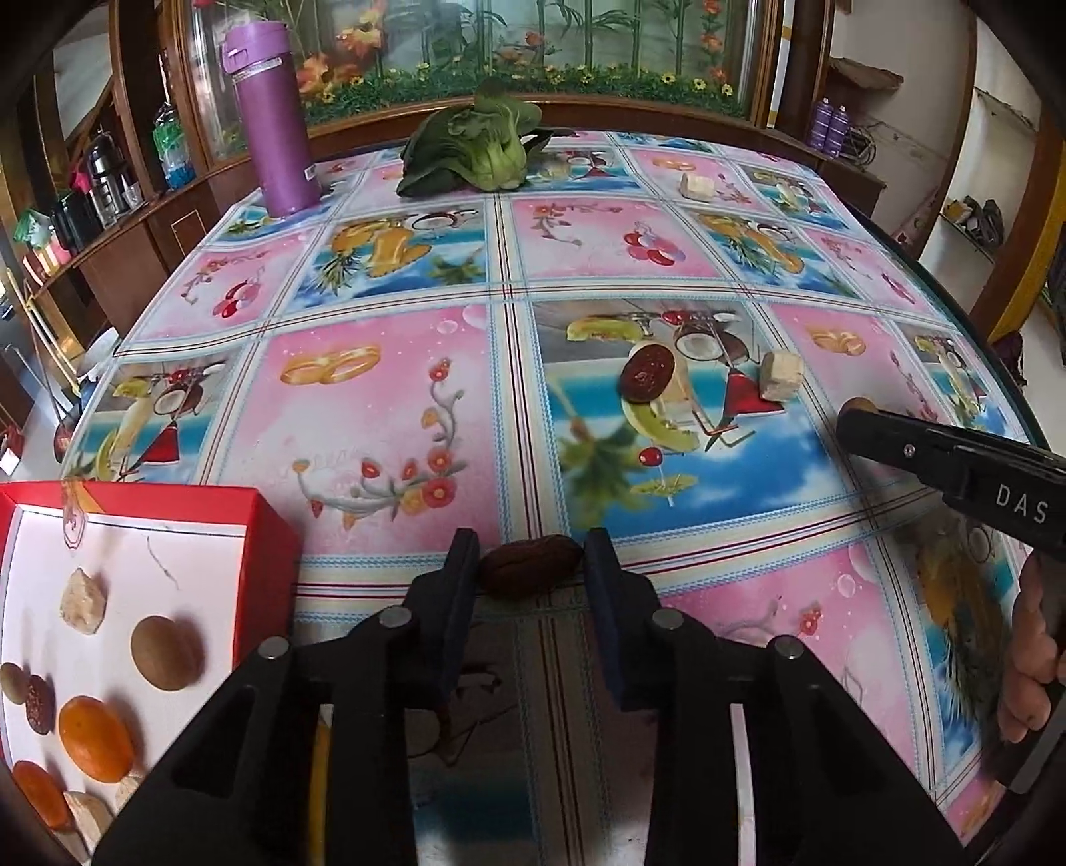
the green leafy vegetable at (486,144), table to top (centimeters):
8.5
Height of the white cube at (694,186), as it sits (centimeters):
2.0
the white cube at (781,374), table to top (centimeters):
2.2
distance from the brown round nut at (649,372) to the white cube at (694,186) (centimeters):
27.1
